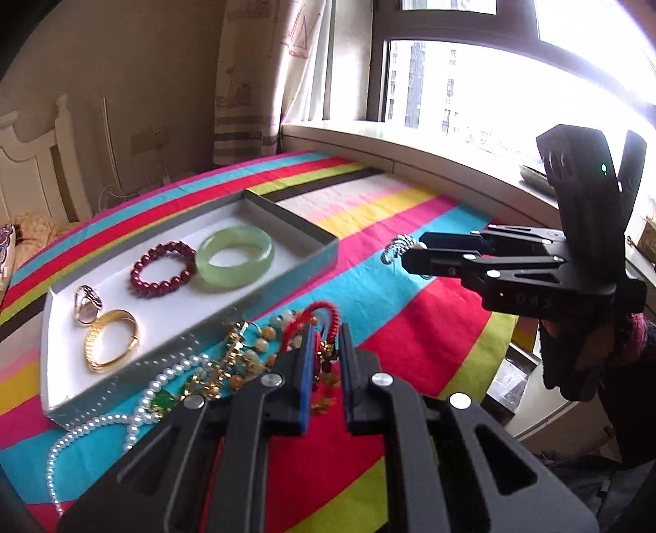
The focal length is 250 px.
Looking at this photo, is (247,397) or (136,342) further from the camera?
(136,342)

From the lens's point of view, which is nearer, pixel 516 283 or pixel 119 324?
pixel 516 283

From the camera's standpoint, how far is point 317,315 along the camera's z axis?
0.184m

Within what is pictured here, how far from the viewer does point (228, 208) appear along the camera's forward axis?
308 mm

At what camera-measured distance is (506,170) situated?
0.421m

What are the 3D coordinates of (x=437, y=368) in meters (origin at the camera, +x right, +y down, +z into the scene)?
(0.080, 0.071, 0.163)

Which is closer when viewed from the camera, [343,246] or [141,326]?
[141,326]

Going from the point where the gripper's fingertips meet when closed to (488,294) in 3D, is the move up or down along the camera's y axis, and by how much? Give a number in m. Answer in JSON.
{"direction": "up", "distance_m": 0.022}

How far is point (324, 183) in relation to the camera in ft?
1.407

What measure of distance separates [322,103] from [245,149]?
0.321 metres

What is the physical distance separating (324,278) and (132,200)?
17.80 inches

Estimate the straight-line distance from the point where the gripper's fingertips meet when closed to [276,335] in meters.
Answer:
0.062

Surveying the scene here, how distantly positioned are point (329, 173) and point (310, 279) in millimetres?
323

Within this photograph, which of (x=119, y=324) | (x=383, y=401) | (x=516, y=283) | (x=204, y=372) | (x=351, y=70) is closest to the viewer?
(x=383, y=401)

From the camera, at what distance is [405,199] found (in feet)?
1.289

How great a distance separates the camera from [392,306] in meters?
0.210

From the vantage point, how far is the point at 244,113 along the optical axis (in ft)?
2.438

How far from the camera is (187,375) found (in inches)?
5.79

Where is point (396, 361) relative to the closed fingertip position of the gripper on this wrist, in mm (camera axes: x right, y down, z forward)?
(50, 30, 38)

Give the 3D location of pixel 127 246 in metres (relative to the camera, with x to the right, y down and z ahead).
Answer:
(-0.230, -0.027, 0.225)

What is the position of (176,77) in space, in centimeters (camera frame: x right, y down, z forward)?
(-64.3, -82.4, 70.2)

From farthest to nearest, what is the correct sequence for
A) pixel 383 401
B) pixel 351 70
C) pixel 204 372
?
pixel 351 70, pixel 204 372, pixel 383 401

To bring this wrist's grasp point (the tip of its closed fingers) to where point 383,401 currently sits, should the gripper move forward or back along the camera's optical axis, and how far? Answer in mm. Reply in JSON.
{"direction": "back", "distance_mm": 62}

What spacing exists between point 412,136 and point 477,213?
33.6 cm

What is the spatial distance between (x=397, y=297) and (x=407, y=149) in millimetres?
367

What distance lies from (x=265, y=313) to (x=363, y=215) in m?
0.202

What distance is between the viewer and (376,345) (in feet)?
0.590
